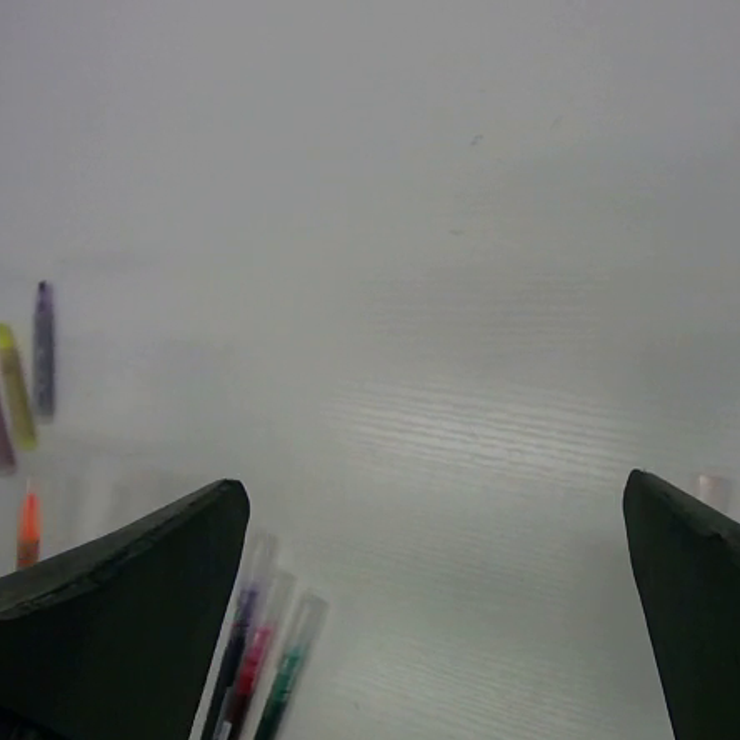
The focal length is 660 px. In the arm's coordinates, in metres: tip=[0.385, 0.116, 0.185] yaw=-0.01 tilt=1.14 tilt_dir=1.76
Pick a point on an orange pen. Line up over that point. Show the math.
Orange pen: at (29, 534)
Where the gripper would land: (593, 521)
Gap right in the image ≈ -0.383 m
Gap up in the image ≈ 0.001 m
Image right, in the arm's axes = (cos(yaw), sin(yaw)) = (cos(-0.01), sin(-0.01)) = (1.000, -0.010)
Image up, in the arm's axes = (-sin(yaw), cos(yaw)) = (0.010, 1.000)
Move = gap right × image right + gap up × image up = -0.383 × (1.000, -0.010) + 0.001 × (0.010, 1.000) = (-0.383, 0.005) m
New position = tip + move = (0.385, 0.116) + (-0.383, 0.005) = (0.002, 0.121) m
Length of the move = √((-0.383)² + 0.005²) = 0.383 m
Lined up to begin with (within 0.02 m)? 0.383 ≥ 0.02, so no
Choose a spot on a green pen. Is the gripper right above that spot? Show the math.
Green pen: at (310, 612)
Where the gripper would land: (593, 521)
Gap right in the image ≈ -0.151 m
Gap up in the image ≈ -0.043 m
Image right, in the arm's axes = (cos(yaw), sin(yaw)) = (cos(-0.01), sin(-0.01)) = (1.000, -0.010)
Image up, in the arm's axes = (-sin(yaw), cos(yaw)) = (0.010, 1.000)
Move = gap right × image right + gap up × image up = -0.151 × (1.000, -0.010) + (-0.043) × (0.010, 1.000) = (-0.151, -0.041) m
New position = tip + move = (0.385, 0.116) + (-0.151, -0.041) = (0.234, 0.075) m
Length of the move = √((-0.151)² + (-0.041)²) = 0.156 m
Lined up (within 0.02 m)? 0.156 ≥ 0.02, so no
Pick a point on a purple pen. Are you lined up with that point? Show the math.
Purple pen: at (44, 375)
Where the gripper would land: (593, 521)
Gap right in the image ≈ -0.372 m
Gap up in the image ≈ 0.108 m
Image right, in the arm's axes = (cos(yaw), sin(yaw)) = (cos(-0.01), sin(-0.01)) = (1.000, -0.010)
Image up, in the arm's axes = (-sin(yaw), cos(yaw)) = (0.010, 1.000)
Move = gap right × image right + gap up × image up = -0.372 × (1.000, -0.010) + 0.108 × (0.010, 1.000) = (-0.371, 0.112) m
New position = tip + move = (0.385, 0.116) + (-0.371, 0.112) = (0.014, 0.228) m
Length of the move = √((-0.371)² + 0.112²) = 0.388 m
Lined up (within 0.02 m)? 0.388 ≥ 0.02, so no
